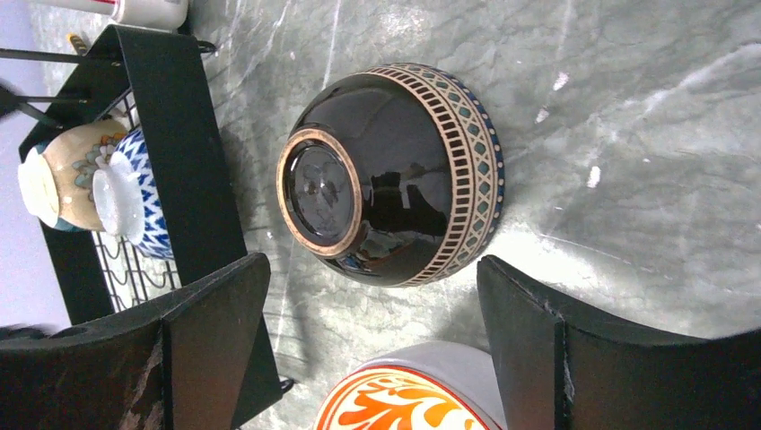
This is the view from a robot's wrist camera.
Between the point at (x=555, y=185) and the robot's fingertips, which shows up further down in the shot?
The robot's fingertips.
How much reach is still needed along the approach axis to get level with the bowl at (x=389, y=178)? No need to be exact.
Roughly 2 cm.
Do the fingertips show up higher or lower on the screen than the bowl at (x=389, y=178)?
Lower.
